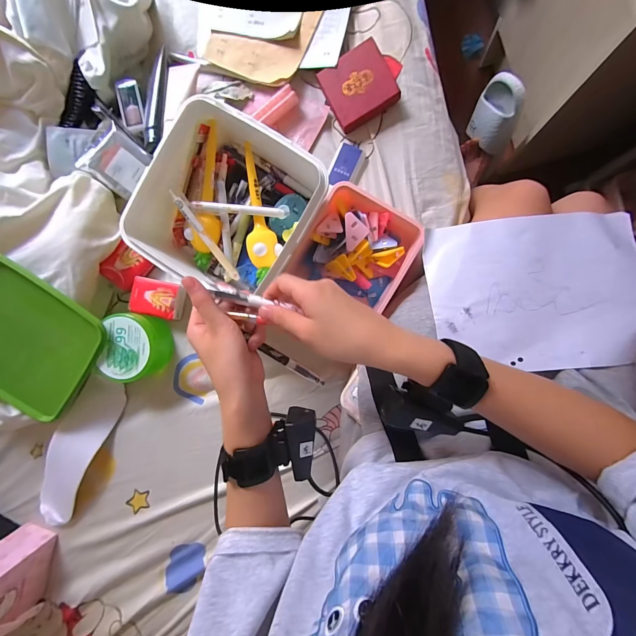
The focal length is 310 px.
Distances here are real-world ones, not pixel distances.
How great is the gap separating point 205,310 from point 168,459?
1.084 feet

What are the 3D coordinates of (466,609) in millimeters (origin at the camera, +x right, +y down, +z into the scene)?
(84, 164, 177)

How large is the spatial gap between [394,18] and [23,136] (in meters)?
0.565

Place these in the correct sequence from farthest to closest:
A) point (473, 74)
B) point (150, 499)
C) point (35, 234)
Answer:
point (473, 74) > point (150, 499) > point (35, 234)

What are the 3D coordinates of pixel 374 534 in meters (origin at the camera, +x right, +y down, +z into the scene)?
(0.042, 0.160, 0.232)

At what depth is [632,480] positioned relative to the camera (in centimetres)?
21.7

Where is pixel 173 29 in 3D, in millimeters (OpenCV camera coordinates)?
(-225, -449, 488)

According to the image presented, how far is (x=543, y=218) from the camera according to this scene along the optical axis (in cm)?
39.7

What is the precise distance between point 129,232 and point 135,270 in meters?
0.105

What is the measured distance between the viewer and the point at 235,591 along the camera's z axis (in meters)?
0.259

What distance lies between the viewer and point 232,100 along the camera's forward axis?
18.23 inches

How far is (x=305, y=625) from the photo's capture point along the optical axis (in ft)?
0.710

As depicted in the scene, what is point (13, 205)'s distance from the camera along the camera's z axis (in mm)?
421

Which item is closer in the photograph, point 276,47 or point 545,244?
point 545,244

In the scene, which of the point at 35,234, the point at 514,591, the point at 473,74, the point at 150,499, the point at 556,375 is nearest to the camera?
the point at 514,591

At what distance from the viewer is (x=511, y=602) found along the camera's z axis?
176mm

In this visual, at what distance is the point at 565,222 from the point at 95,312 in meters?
0.659

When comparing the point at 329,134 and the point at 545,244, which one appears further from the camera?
the point at 329,134

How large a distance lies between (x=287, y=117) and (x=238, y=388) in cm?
40.6

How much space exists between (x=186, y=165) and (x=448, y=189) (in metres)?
0.366

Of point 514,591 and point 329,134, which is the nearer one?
point 514,591

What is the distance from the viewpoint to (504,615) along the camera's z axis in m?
0.169

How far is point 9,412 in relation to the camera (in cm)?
46.2
